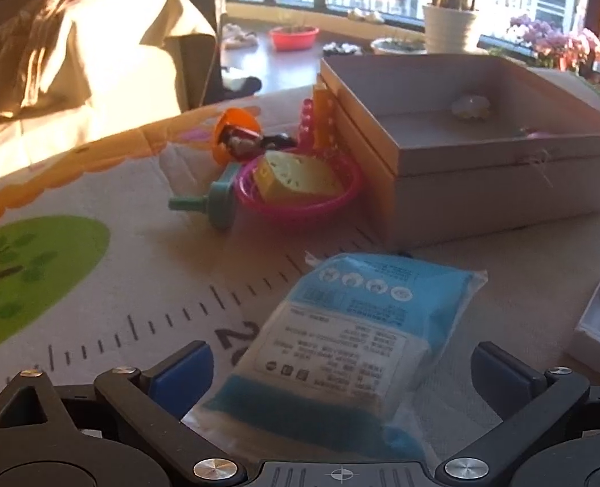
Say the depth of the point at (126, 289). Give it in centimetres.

Maybe 24.0 cm.

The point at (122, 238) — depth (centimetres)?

About 27.9 cm from the camera.

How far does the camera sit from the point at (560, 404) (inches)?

It's roughly 2.8 in from the lens.

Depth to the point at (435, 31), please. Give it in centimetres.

That's 179.5 cm.

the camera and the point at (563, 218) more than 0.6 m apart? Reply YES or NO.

NO

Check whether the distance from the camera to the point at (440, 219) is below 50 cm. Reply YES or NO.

YES

